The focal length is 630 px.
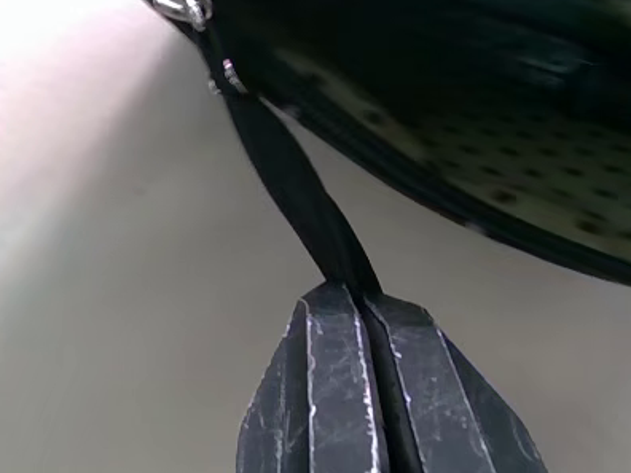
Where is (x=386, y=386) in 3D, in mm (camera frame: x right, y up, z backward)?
(8, -17, -70)

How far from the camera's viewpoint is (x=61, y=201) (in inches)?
7.00

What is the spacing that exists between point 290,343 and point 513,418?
0.086ft

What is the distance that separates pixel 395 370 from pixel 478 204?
48 mm

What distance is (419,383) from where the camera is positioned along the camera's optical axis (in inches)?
2.68

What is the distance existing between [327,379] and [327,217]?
38mm

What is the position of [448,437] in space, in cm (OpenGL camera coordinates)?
(1.3, -2.0, -6.2)

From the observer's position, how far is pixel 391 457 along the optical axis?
0.063 meters

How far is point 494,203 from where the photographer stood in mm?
113

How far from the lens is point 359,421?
0.205 ft

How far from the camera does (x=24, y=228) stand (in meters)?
0.176

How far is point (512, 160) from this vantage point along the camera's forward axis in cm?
11.0

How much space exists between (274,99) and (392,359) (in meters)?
0.060

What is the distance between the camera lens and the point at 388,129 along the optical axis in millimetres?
112

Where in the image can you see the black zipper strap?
(287, 198)
